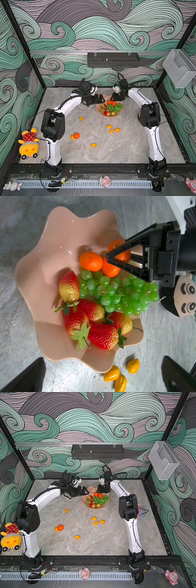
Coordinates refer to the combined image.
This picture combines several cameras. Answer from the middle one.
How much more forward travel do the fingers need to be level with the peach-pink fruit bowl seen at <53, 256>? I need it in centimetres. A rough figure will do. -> 13
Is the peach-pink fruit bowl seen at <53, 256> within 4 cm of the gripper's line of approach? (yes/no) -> no
